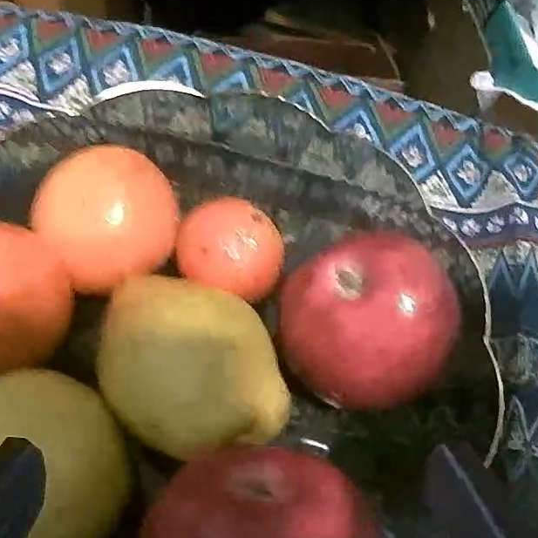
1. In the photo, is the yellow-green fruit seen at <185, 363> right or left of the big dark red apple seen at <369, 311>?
Left
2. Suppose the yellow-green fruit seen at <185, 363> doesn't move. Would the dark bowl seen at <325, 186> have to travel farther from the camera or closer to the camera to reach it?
Closer
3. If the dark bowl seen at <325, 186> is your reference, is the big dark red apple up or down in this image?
Down
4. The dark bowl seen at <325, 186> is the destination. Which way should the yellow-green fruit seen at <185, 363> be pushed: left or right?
Right
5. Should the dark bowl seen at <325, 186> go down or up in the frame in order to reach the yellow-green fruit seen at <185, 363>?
Down
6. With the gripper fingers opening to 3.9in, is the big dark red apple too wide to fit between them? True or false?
False
